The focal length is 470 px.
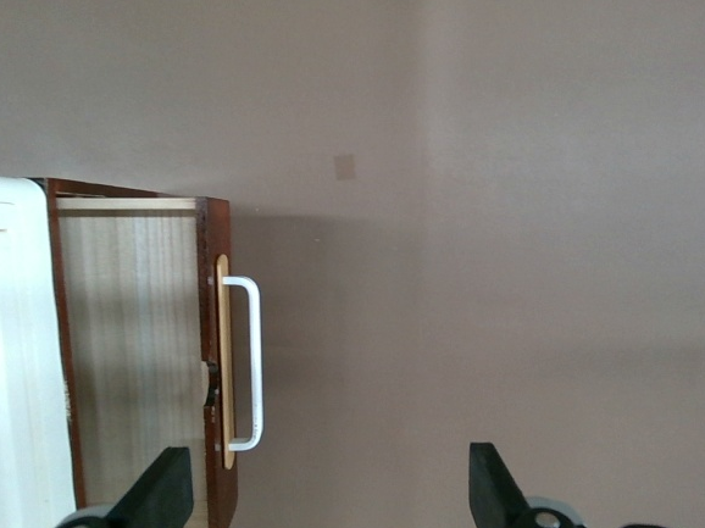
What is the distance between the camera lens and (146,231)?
0.449 m

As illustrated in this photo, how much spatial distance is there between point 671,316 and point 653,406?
0.121m

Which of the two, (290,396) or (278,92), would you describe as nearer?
(278,92)

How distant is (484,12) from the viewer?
1.809ft

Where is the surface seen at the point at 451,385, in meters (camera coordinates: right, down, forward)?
(0.128, 0.157, 0.601)

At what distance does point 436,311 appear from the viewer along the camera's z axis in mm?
591

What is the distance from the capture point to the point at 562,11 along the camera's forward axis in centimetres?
54.9

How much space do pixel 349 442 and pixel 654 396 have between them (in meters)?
0.401

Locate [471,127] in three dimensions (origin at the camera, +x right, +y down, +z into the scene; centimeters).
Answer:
(14.2, -16.2, 56.6)

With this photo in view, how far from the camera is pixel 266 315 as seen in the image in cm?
59.6

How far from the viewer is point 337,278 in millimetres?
589

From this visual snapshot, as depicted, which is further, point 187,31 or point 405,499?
point 405,499

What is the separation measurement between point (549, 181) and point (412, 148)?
0.171m

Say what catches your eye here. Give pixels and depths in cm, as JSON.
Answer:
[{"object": "drawer", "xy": [128, 346], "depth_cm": 45.7}]

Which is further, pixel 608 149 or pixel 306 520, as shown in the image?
pixel 306 520

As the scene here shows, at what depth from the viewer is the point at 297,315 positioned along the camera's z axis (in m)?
0.595

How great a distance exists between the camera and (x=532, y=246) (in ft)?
1.902

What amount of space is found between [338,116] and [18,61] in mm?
379
